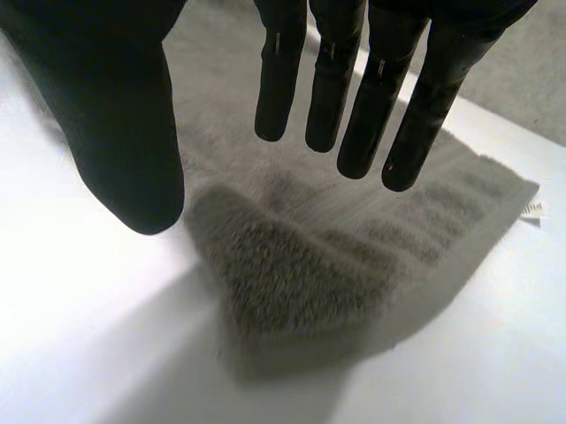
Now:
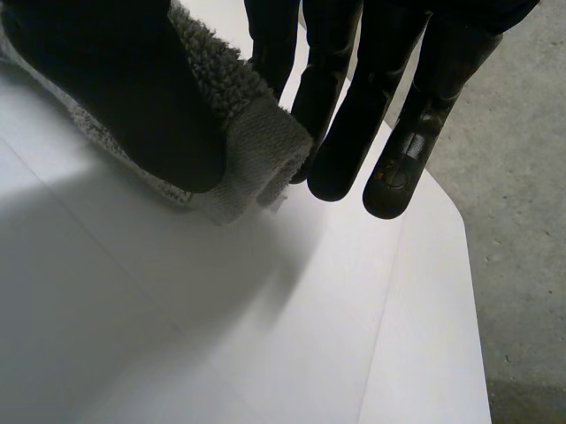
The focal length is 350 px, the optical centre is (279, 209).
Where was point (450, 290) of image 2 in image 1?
out of view
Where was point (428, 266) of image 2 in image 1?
out of view
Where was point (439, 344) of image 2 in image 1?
out of view
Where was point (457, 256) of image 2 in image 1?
out of view
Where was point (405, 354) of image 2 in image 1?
out of view
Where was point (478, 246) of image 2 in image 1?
out of view
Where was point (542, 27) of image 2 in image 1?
out of view
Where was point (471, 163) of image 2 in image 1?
out of view
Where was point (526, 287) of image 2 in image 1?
out of view
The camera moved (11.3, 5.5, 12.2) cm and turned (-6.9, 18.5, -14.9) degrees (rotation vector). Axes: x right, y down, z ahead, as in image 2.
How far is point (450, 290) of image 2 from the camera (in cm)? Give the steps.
Same point in image 1: out of view, so can't triangulate
Depth ≈ 34.8 cm
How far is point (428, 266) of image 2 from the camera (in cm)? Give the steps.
Same point in image 1: out of view, so can't triangulate
Depth ≈ 34.1 cm
